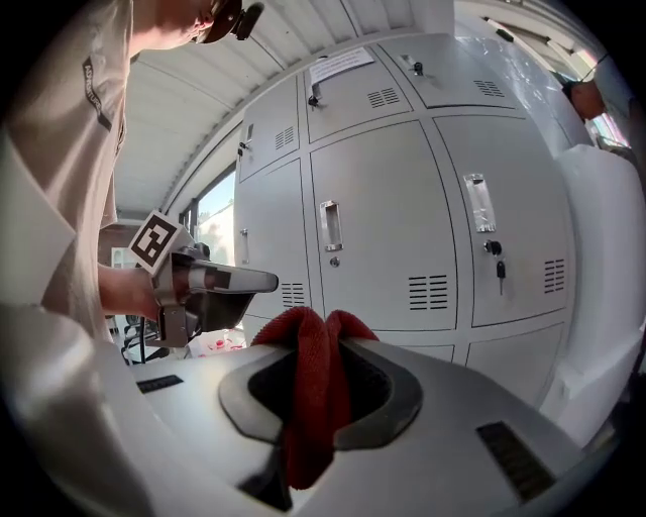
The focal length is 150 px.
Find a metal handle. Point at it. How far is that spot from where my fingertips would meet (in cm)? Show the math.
Where the fingertips would meet: pixel (314, 331), depth ~ 10.7 cm
Metal handle: pixel (330, 221), depth ~ 31.9 cm
Forward = object depth - fingertip depth = 31.9 - 10.7 = 21.2 cm
Right of the fingertips ~ 2.0 cm
Down from the fingertips ~ -13.4 cm
Total distance = sqrt(forward**2 + right**2 + down**2) = sqrt(21.2**2 + 2.0**2 + (-13.4)**2) = 25.2 cm
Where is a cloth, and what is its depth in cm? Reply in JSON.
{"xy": [321, 394], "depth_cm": 6.6}
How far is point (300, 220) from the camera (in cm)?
35.3
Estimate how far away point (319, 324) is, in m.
0.09
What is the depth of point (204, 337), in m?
1.07
